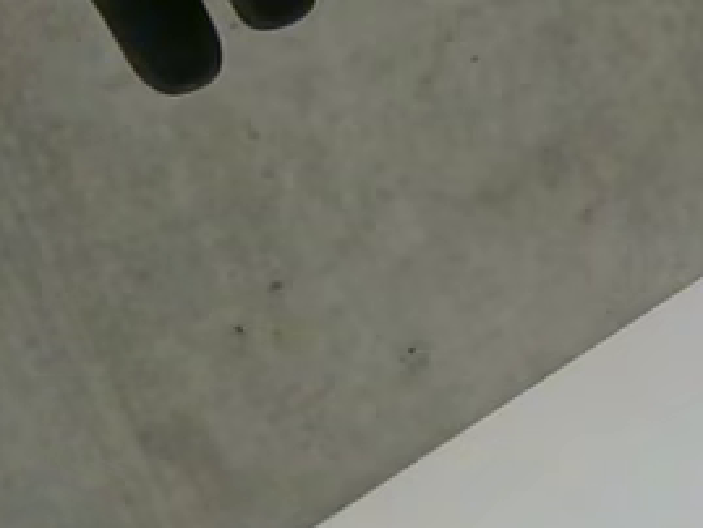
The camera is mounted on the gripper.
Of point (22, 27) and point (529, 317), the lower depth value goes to point (22, 27).
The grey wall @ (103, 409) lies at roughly 69.1 centimetres from the camera.
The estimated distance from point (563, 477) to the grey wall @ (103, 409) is 29.7 centimetres.
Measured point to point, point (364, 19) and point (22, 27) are 23.2 centimetres apart.
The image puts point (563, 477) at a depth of 65.5 centimetres.
